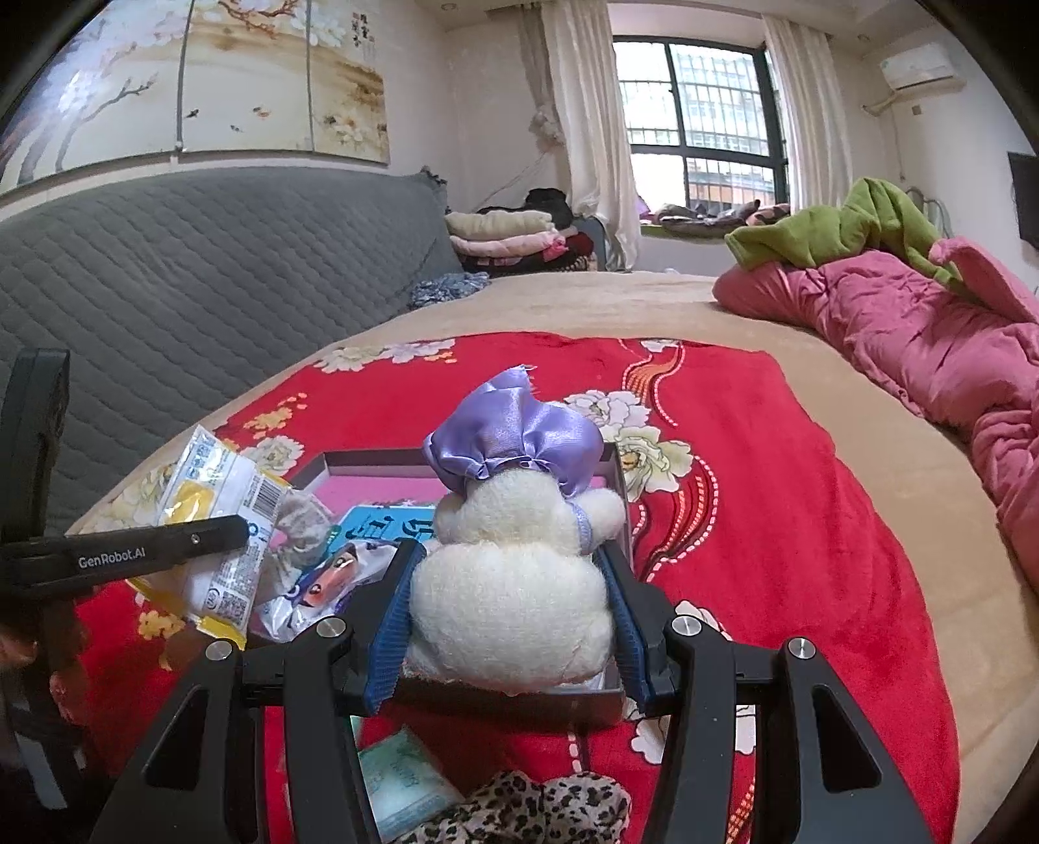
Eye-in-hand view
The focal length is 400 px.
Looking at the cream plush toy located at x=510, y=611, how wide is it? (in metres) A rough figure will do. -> About 0.05 metres.
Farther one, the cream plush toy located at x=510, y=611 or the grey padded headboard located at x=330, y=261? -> I think the grey padded headboard.
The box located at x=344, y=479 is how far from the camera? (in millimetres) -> Around 389 millimetres.
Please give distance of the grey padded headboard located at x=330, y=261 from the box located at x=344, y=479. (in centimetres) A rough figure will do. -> I get 89 centimetres.
